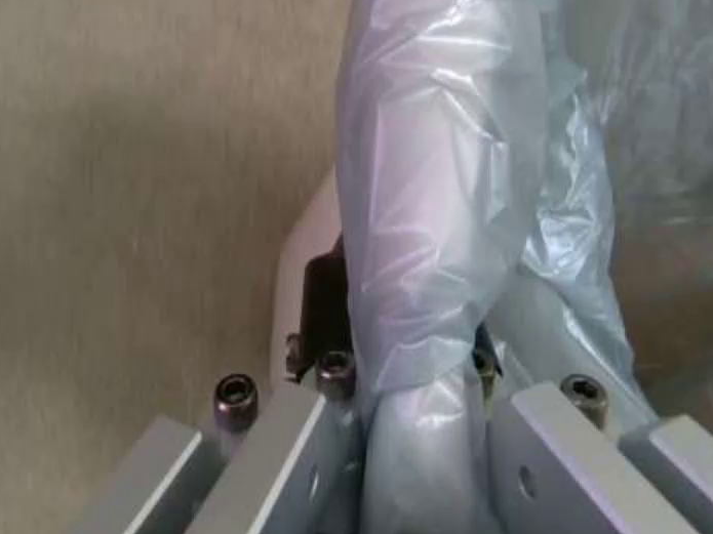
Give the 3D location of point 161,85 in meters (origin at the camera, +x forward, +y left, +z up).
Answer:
(0.349, 0.140, 0.098)

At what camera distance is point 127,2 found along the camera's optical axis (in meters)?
0.352

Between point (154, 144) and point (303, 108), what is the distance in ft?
0.371

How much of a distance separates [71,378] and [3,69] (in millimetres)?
164

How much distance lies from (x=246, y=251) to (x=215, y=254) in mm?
21

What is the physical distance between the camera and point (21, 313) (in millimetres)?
288

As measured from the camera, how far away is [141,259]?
318 mm

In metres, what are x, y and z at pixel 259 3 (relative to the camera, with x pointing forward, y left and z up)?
(0.387, 0.077, 0.157)

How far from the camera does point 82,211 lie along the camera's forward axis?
0.312 metres

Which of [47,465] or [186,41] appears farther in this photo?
[186,41]

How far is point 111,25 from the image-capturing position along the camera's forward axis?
0.344 meters

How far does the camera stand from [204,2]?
372 millimetres

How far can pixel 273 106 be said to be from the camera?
377 millimetres

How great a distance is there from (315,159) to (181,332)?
13.9 centimetres

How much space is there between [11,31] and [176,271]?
0.168 m

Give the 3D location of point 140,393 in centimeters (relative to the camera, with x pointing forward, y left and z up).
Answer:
(30.4, 13.3, -5.8)

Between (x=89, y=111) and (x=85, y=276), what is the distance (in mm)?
88

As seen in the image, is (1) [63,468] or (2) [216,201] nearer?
(1) [63,468]

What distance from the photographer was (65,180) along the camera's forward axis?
12.32 inches

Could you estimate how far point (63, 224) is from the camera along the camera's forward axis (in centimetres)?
30.6
